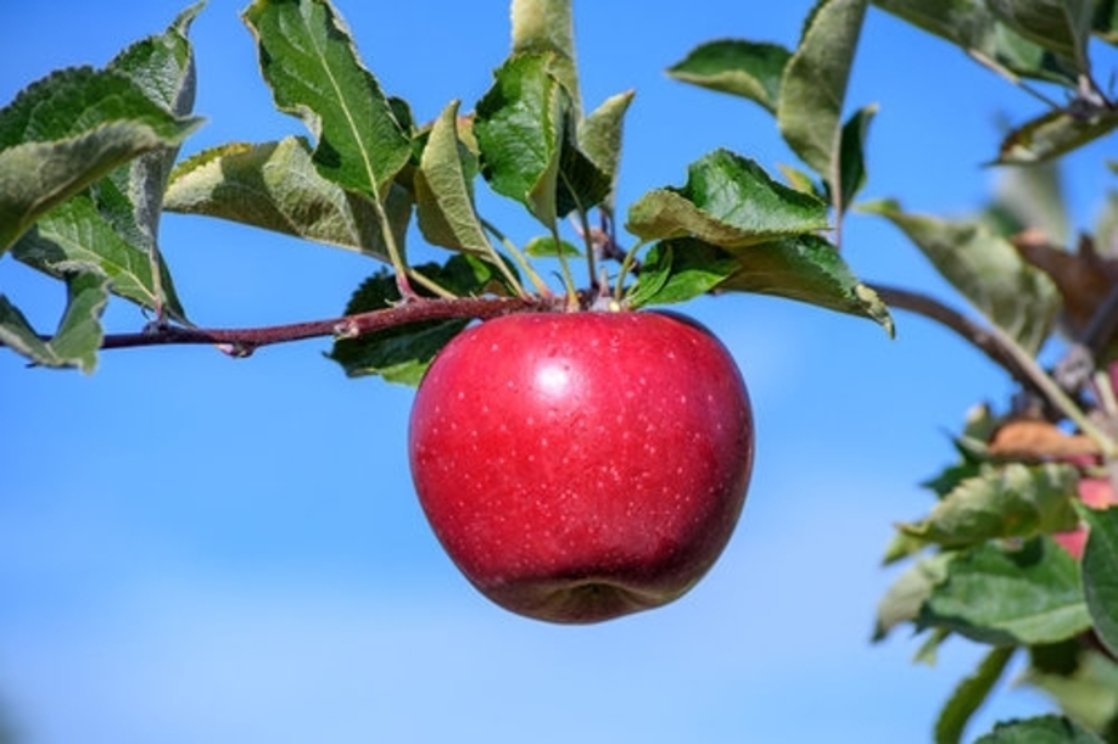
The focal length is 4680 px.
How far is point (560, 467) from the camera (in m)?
1.032
